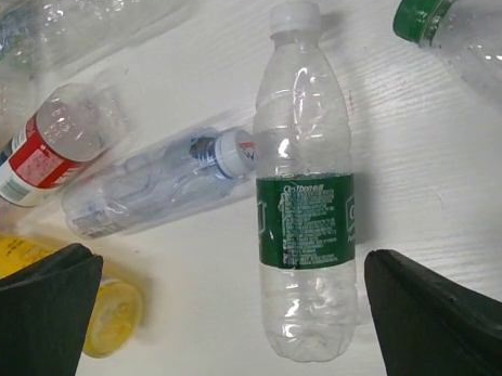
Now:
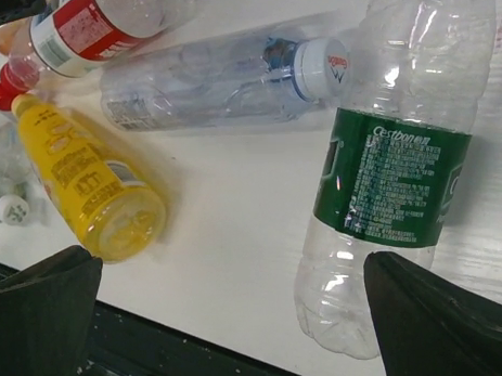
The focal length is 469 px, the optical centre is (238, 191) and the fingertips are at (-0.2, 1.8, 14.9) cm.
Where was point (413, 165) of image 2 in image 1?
[318, 206]
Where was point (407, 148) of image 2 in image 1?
[310, 196]
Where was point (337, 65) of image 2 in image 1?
[247, 148]
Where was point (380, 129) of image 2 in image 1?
[287, 187]
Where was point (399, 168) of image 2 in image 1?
[309, 211]
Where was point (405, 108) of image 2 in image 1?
[300, 169]
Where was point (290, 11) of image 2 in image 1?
[197, 116]
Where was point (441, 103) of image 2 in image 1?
[328, 155]
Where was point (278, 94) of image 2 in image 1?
[209, 179]
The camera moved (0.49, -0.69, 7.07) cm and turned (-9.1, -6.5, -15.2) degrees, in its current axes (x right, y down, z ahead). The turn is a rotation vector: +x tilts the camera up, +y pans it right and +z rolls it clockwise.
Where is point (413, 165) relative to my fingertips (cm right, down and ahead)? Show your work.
Same point in image 1: (318, 206)
Lens distortion: small
With the camera's turn undone = (318, 206) rotated by (9.1, 6.5, 15.2) degrees = (377, 160)
Shift in x = 377 − 413 = -36 px
Pixels from centre = 377 − 238 = 139 px
Depth = (focal length × move right − pixels from centre × move ahead) ÷ shift = (469 × 0.49 − 139 × 7.07) ÷ (-36) = (229.81 − 982.73) ÷ (-36) = -752.92 ÷ (-36) = 20.9 cm
Right of the camera = (x − centre x) × depth ÷ focal length = (413 − 238) × 20.9 ÷ 469 = 7.8 cm
Down from the camera = (y − centre y) × depth ÷ focal length = (165 − 191) × 20.9 ÷ 469 = -1.2 cm
From the fingertips = (right, down, depth) − fingertips = (7.8, -1.2, 20.9) − (-0.2, 1.8, 14.9) = (8.0, -3.0, 6.0) cm
Would closing now pinch that exact spot? no
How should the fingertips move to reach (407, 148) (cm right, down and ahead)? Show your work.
Same point in image 1: (310, 196)
Lens distortion: small
With the camera's turn undone = (310, 196) rotated by (9.1, 6.5, 15.2) degrees = (372, 148)
Shift in x = 372 − 407 = -35 px
Pixels from centre = 372 − 238 = 134 px
Depth = (focal length × move right − pixels from centre × move ahead) ÷ shift = (469 × 0.49 − 134 × 7.07) ÷ (-35) = (229.81 − 947.38) ÷ (-35) = -717.57 ÷ (-35) = 20.5 cm
Right of the camera = (x − centre x) × depth ÷ focal length = (407 − 238) × 20.5 ÷ 469 = 7.4 cm
Down from the camera = (y − centre y) × depth ÷ focal length = (148 − 191) × 20.5 ÷ 469 = -1.9 cm
From the fingertips = (right, down, depth) − fingertips = (7.4, -1.9, 20.5) − (-0.2, 1.8, 14.9) = (7.6, -3.7, 5.6) cm
Would closing now pinch that exact spot? no
